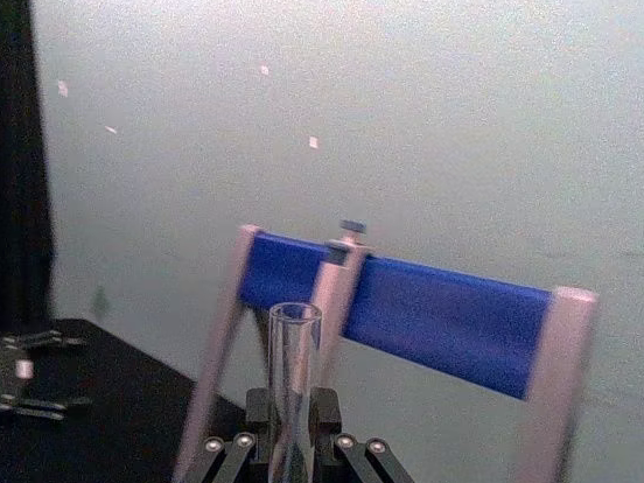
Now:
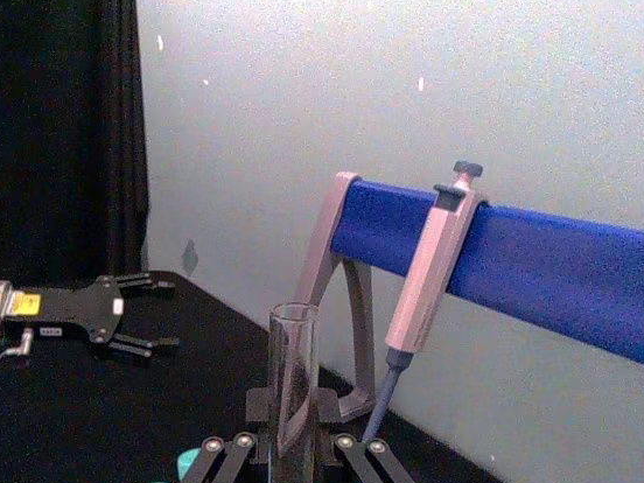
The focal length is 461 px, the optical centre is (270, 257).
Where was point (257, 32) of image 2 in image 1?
[160, 86]
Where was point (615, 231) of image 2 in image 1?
[473, 279]
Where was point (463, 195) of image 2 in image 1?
[350, 250]
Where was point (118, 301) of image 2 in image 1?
[23, 363]
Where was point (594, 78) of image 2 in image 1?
[453, 143]
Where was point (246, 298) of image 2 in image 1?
[161, 345]
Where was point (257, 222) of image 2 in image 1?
[168, 269]
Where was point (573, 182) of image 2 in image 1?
[445, 230]
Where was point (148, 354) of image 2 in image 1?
[60, 416]
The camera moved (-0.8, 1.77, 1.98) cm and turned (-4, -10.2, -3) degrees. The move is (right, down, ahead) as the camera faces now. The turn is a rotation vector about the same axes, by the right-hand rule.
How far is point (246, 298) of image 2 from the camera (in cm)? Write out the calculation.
Same point in image 1: (161, 345)
Lens distortion: small
Without the rotation = (161, 345) rotated by (4, 10.2, 3) degrees = (242, 307)
Shift in y = 307 − 298 = 9 px, too small to triangulate
Estimated depth ≈ 76.8 cm
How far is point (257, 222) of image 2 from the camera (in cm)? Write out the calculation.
Same point in image 1: (168, 269)
Lens distortion: small
Without the rotation = (168, 269) rotated by (4, 10.2, 3) degrees = (252, 234)
Shift in y = 234 − 222 = 12 px
Pixels from centre = 234 − 257 = -23 px
Depth = (focal length × move down − pixels from centre × move ahead) ÷ shift = (461 × 1.77 − (-23) × 1.98) ÷ 12 = (815.97 − (-45.54)) ÷ 12 = 861.51 ÷ 12 = 71.8 cm
